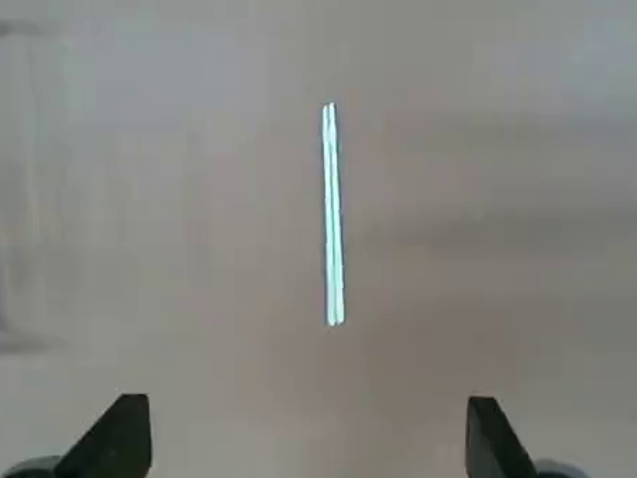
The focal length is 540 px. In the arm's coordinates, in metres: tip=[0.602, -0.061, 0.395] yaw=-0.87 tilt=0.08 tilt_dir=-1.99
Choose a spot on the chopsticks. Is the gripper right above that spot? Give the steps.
Chopsticks: pixel (331, 214)
Spot straight below the gripper: (325, 199)
Gap right in the image ≈ 0.006 m
Gap up in the image ≈ -0.015 m
Image right, in the arm's axes = (cos(yaw), sin(yaw)) = (cos(-0.87), sin(-0.87)) = (0.645, -0.764)
Image up, in the arm's axes = (-sin(yaw), cos(yaw)) = (0.764, 0.645)
Move = gap right × image right + gap up × image up = 0.006 × (0.645, -0.764) + (-0.015) × (0.764, 0.645) = (-0.008, -0.014) m
Goal = tip + move = (0.602, -0.061) + (-0.008, -0.014) = (0.594, -0.075) m
Length of the move = √((-0.008)² + (-0.014)²) = 0.016 m
Lined up (within 0.02 m)? 0.016 < 0.02, so yes
